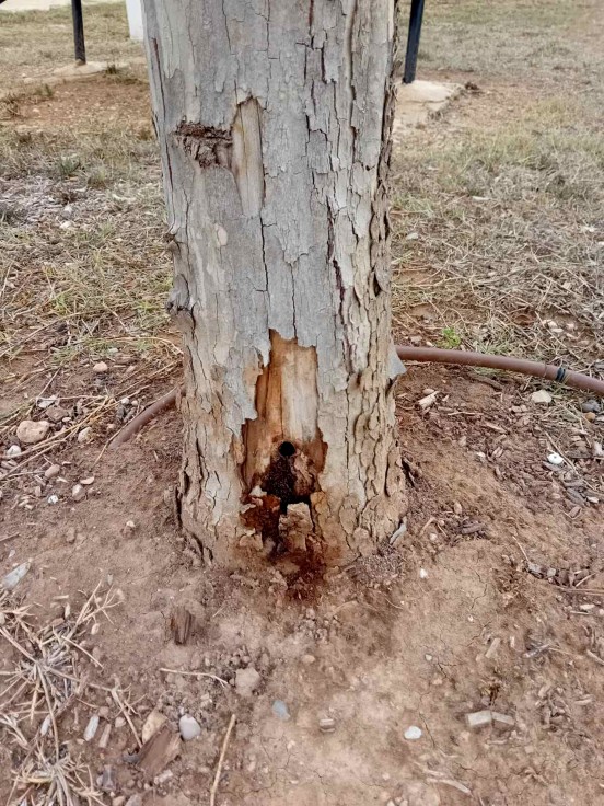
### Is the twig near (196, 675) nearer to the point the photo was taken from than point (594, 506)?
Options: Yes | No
Yes

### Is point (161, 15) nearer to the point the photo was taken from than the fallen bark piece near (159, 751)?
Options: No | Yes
Yes

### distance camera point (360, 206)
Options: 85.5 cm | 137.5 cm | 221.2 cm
85.5 cm

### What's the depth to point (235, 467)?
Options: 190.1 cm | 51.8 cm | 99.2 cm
99.2 cm

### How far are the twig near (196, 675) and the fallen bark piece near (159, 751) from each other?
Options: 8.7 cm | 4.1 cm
8.7 cm

